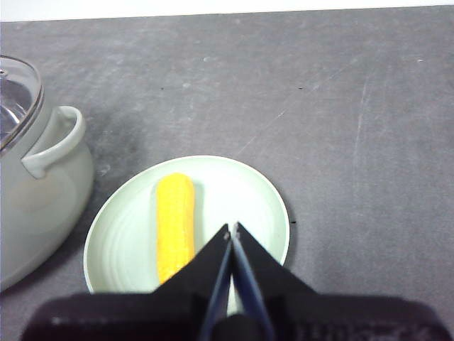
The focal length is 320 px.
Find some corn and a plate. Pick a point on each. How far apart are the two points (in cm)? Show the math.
Corn: at (175, 224), depth ≈ 30.4 cm
Plate: at (262, 202), depth ≈ 34.7 cm
Offset in the image plane ≈ 8.8 cm
Depth offset = 34.7 − 30.4 = 4.3 cm
Distance = √(offset in the image plane² + depth offset²) = √(8.8² + 4.3²) = 9.8 cm
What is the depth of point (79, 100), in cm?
53.5
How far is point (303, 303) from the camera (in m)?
0.056
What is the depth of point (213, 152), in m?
0.423
